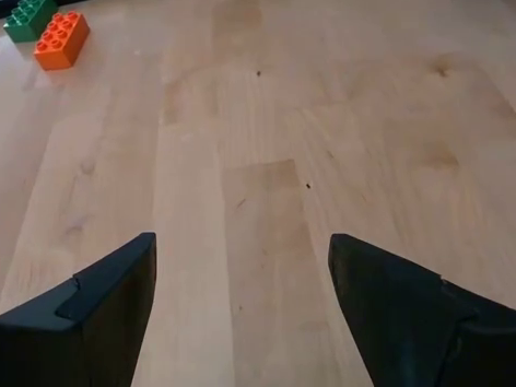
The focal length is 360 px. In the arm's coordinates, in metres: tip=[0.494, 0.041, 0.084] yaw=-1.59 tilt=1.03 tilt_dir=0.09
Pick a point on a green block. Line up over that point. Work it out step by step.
Green block: pixel (30, 19)
Going straight down, the gripper lands at: (264, 336)
Error right in the picture: about -0.214 m
Error up in the picture: about 0.327 m
Picture right, in the arm's axes = (cos(yaw), sin(yaw)) = (cos(-1.59), sin(-1.59)) = (-0.019, -1.000)
Picture up, in the arm's axes = (-sin(yaw), cos(yaw)) = (1.000, -0.019)
Move = error right * picture right + error up * picture up = -0.214 * (-0.019, -1.000) + 0.327 * (1.000, -0.019) = (0.331, 0.208) m
Target = tip + move = (0.494, 0.041) + (0.331, 0.208) = (0.825, 0.249) m
Length of the move = sqrt(0.331^2 + 0.208^2) = 0.391 m
Lined up before the move (within 0.02 m)? 0.391 >= 0.02, so no
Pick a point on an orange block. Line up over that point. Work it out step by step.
Orange block: pixel (59, 46)
Going straight down, the gripper lands at: (264, 336)
Error right in the picture: about -0.163 m
Error up in the picture: about 0.262 m
Picture right, in the arm's axes = (cos(yaw), sin(yaw)) = (cos(-1.59), sin(-1.59)) = (-0.019, -1.000)
Picture up, in the arm's axes = (-sin(yaw), cos(yaw)) = (1.000, -0.019)
Move = error right * picture right + error up * picture up = -0.163 * (-0.019, -1.000) + 0.262 * (1.000, -0.019) = (0.265, 0.158) m
Target = tip + move = (0.494, 0.041) + (0.265, 0.158) = (0.759, 0.199) m
Length of the move = sqrt(0.265^2 + 0.158^2) = 0.309 m
Lined up before the move (within 0.02 m)? 0.309 >= 0.02, so no
